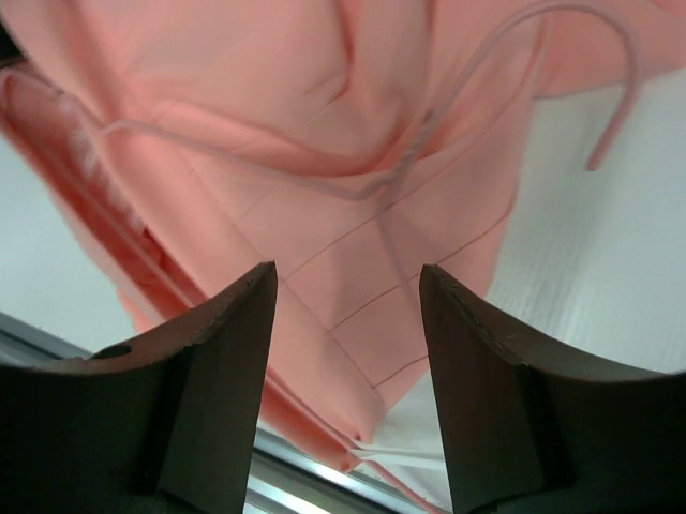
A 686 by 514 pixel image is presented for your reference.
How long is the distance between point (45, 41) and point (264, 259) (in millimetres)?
163

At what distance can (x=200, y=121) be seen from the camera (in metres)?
0.221

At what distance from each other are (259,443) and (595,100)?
28.3 centimetres

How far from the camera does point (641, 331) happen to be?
218 mm

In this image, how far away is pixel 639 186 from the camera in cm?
21.6

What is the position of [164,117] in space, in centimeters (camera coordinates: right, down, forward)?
(-10.0, -7.8, 22.7)

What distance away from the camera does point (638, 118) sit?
0.698ft

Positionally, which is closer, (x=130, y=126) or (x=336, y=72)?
(x=336, y=72)

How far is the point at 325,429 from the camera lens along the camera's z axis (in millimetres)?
235

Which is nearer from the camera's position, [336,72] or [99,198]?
[336,72]

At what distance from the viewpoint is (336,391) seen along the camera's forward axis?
0.739 feet

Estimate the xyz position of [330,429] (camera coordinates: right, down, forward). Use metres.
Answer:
(-0.010, 0.095, 0.233)

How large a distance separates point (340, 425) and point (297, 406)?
0.086ft

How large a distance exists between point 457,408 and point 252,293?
0.204 ft

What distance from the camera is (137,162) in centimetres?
22.8

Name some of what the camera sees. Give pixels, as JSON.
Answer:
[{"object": "hanger", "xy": [629, 84]}]

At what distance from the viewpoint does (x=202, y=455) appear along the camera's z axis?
0.082 metres
